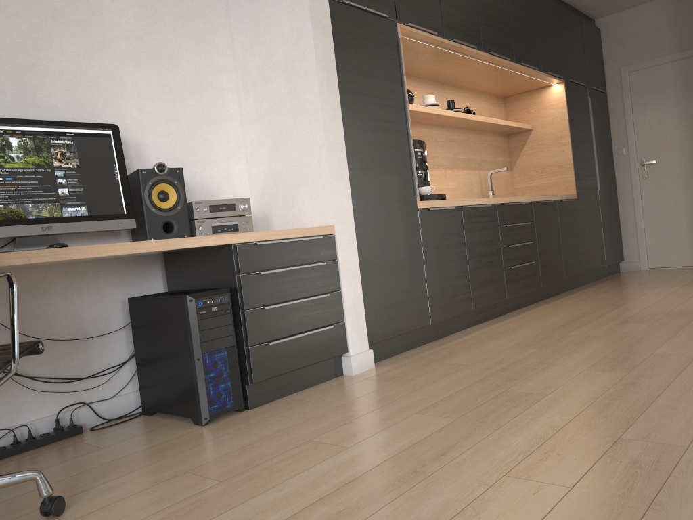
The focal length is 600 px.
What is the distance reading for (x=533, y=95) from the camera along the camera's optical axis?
5.66 metres

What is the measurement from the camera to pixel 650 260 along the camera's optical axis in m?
6.28

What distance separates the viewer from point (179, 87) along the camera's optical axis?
3.04 m

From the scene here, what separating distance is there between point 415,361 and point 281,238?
1000 mm

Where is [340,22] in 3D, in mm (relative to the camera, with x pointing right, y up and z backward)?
(-30, 1232, -3109)

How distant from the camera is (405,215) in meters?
3.42

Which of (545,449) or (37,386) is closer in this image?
(545,449)

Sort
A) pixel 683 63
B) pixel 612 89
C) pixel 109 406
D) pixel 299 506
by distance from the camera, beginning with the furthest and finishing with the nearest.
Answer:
pixel 612 89 → pixel 683 63 → pixel 109 406 → pixel 299 506

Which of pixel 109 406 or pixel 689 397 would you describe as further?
pixel 109 406

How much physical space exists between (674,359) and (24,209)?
272cm

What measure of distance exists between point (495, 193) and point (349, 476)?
13.3 feet

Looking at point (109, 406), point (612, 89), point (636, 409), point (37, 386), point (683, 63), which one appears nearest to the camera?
point (636, 409)

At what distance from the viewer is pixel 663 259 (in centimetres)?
619

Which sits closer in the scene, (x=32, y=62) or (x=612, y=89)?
(x=32, y=62)

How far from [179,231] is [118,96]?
28.3 inches

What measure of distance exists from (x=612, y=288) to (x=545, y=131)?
1.58 m

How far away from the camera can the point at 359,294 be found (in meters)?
3.06

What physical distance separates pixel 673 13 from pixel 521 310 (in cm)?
369

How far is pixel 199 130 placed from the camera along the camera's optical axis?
10.2ft

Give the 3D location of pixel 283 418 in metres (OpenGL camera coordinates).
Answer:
(-0.25, -0.62, -2.37)

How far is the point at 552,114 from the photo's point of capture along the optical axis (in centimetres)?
556

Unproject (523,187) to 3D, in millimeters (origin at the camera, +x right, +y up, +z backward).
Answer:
(1714, 705, -5814)

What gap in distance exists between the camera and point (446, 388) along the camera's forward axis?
2.53 metres
